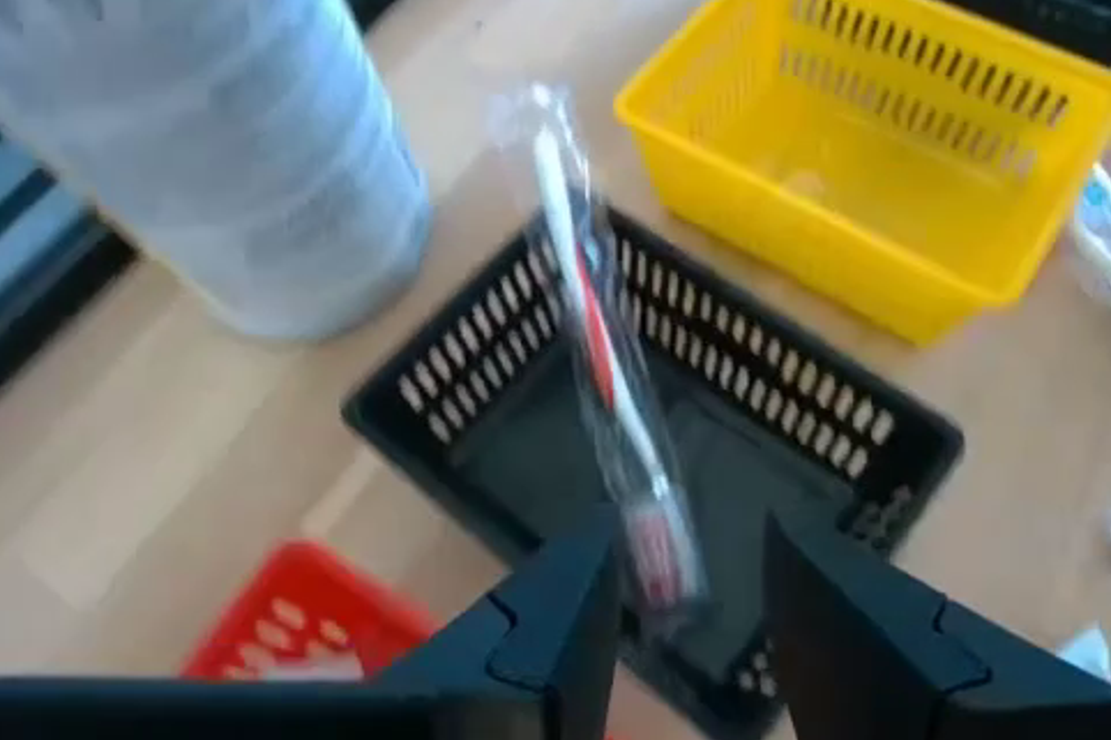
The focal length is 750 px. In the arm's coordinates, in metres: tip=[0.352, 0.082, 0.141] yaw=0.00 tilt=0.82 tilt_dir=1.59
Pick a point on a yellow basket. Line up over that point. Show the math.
Yellow basket: pixel (872, 134)
Going straight down, the gripper lands at: (663, 670)
Error right in the image: about 0.096 m
Error up in the image: about 0.220 m
Image right, in the arm's axes = (cos(yaw), sin(yaw)) = (cos(0.00), sin(0.00)) = (1.000, 0.000)
Image up, in the arm's axes = (-sin(yaw), cos(yaw)) = (0.000, 1.000)
Move = error right * image right + error up * image up = 0.096 * (1.000, 0.000) + 0.220 * (0.000, 1.000) = (0.096, 0.220) m
New position = tip + move = (0.352, 0.082) + (0.096, 0.220) = (0.448, 0.302) m
Distance to move = sqrt(0.096^2 + 0.220^2) = 0.240 m
Lined up before the move (within 0.02 m)? 0.240 >= 0.02, so no
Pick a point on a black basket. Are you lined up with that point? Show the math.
Black basket: pixel (800, 436)
Going straight down, the gripper lands at: (663, 670)
Error right in the image: about 0.051 m
Error up in the image: about 0.079 m
Image right, in the arm's axes = (cos(yaw), sin(yaw)) = (cos(0.00), sin(0.00)) = (1.000, 0.000)
Image up, in the arm's axes = (-sin(yaw), cos(yaw)) = (0.000, 1.000)
Move = error right * image right + error up * image up = 0.051 * (1.000, 0.000) + 0.079 * (0.000, 1.000) = (0.051, 0.079) m
New position = tip + move = (0.352, 0.082) + (0.051, 0.079) = (0.403, 0.161) m
Distance to move = sqrt(0.051^2 + 0.079^2) = 0.094 m
Lined up (within 0.02 m)? 0.094 >= 0.02, so no
